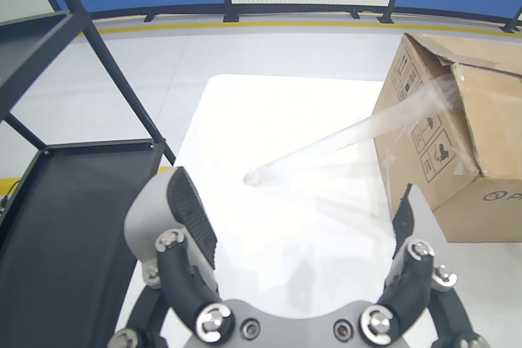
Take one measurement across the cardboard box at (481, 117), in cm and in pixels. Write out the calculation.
Real span ≈ 26.4 cm
Edge pixels: (481, 40), (481, 241)
Span in pixels = 241 - 40 = 201 px
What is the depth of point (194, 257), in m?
0.082
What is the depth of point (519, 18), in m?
1.974
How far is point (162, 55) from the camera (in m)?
1.712
